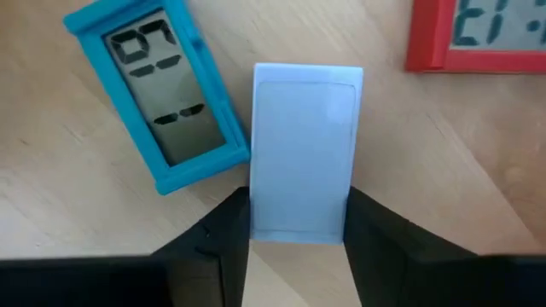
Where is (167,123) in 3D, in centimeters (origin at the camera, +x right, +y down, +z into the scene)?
(-3.6, -1.0, 9.5)

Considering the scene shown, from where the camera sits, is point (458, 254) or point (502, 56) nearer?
point (458, 254)

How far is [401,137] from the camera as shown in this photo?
0.344ft

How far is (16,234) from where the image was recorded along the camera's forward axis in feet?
0.377

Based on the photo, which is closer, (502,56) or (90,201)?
(502,56)

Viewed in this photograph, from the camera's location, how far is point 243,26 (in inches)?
3.75

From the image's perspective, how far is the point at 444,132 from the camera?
0.105 m

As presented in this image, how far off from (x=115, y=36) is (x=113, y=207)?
0.066 m

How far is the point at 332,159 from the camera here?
0.092m

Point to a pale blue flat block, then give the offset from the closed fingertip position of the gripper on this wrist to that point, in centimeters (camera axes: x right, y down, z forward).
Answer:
(305, 149), offset (0.0, -1.9, -1.8)

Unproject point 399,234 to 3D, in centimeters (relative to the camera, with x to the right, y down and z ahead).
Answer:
(3.1, 2.0, 6.7)

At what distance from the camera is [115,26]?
87mm

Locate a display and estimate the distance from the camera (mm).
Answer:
(163, 107), 94 mm

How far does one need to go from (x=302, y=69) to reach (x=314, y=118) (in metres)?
0.016

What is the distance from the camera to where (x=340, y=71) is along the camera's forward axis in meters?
0.086

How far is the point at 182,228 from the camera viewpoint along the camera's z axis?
114mm

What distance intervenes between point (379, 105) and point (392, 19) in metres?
0.030

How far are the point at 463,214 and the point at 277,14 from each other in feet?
0.354
